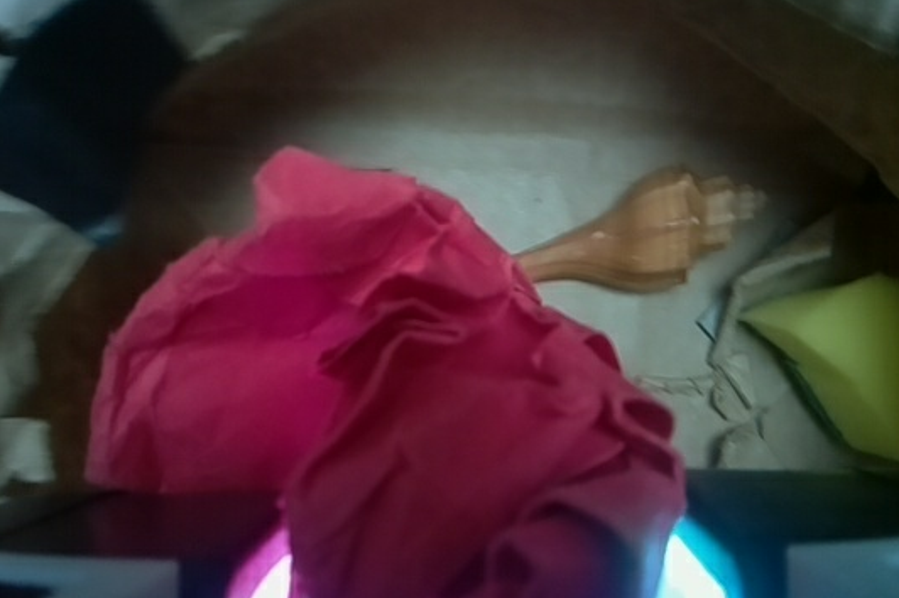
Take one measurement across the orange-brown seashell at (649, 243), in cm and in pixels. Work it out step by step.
Real span ≈ 3.1 cm
Edge pixels: (622, 198), (675, 286)
Span in pixels = √((675 − 622)² + (286 − 198)²) = 103 px
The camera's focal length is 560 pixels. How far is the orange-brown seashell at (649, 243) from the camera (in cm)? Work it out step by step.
Depth = focal length × real span ÷ span in pixels = 560 × 3.1 ÷ 103 = 16.9 cm
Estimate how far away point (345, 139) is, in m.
0.166
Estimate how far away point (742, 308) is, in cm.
17.6
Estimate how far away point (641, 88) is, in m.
0.169
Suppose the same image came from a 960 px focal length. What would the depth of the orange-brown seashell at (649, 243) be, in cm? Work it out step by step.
Depth = focal length × real span ÷ span in pixels = 960 × 3.1 ÷ 103 = 28.9 cm
